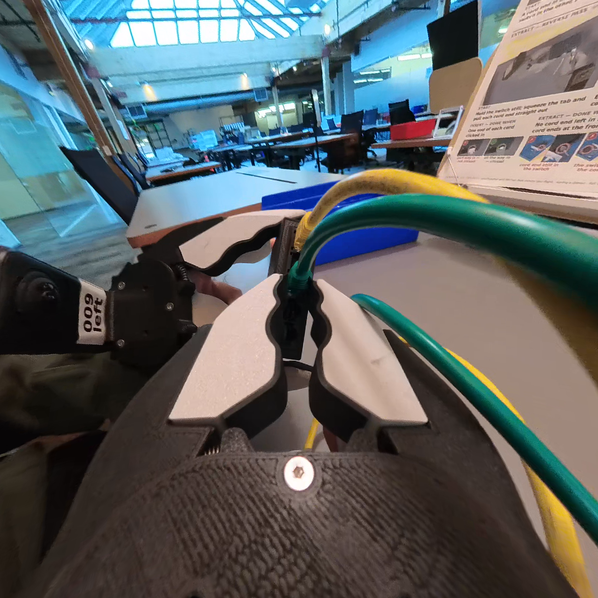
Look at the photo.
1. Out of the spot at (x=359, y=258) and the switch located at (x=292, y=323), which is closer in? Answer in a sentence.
In the depth comparison of the spot at (x=359, y=258) and the switch located at (x=292, y=323), the closer one is the switch located at (x=292, y=323).
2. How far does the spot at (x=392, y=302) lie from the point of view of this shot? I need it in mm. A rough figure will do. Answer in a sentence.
The spot at (x=392, y=302) appears at a camera distance of 347 millimeters.
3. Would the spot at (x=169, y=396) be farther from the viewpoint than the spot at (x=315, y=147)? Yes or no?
No
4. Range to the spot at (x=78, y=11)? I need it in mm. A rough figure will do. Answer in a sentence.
The distance between the lens and the spot at (x=78, y=11) is 4024 millimeters.
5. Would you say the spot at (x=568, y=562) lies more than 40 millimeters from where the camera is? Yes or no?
Yes
